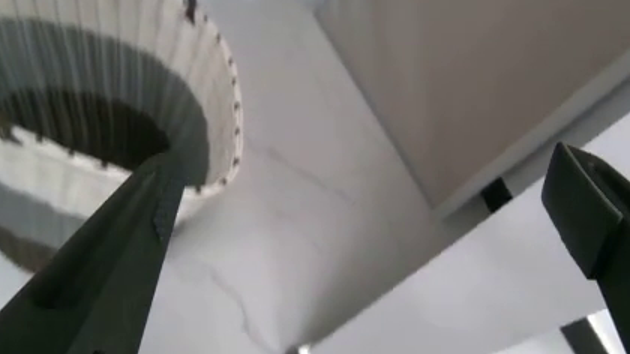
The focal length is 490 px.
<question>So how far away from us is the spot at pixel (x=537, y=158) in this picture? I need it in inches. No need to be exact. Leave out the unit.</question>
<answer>46</answer>
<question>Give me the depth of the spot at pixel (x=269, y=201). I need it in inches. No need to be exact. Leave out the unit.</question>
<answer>46</answer>
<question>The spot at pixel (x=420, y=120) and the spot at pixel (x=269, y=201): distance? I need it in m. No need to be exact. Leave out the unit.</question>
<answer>0.50</answer>
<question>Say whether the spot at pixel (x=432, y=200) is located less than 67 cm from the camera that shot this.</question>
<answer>No</answer>
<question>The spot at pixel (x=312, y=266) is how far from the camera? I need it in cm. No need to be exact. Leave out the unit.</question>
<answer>112</answer>
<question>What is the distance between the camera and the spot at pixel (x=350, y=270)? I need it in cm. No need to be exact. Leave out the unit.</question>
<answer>116</answer>
